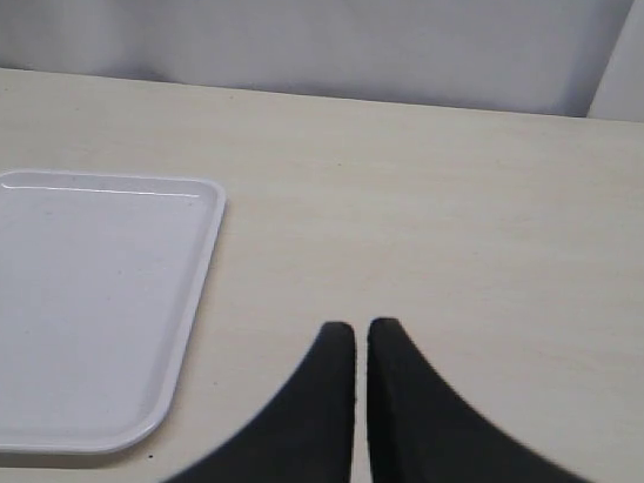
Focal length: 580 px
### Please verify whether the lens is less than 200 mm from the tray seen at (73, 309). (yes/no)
no

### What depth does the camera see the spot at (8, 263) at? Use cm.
It's roughly 42.0 cm from the lens.

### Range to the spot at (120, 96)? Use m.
That's 0.657 m.

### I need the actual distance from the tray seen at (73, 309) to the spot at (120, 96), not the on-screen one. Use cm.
They're about 34.6 cm apart.

